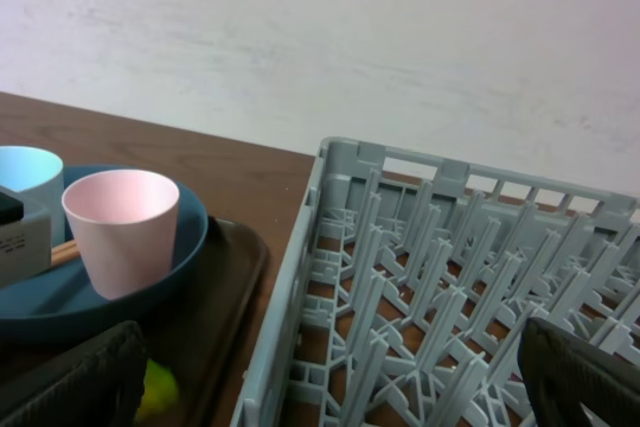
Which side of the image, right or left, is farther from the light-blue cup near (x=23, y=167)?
right
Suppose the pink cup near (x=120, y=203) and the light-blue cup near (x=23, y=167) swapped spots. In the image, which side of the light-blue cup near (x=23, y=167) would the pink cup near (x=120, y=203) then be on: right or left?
left
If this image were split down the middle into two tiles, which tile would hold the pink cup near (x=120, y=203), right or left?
left
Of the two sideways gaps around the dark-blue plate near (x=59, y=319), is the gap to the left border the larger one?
no
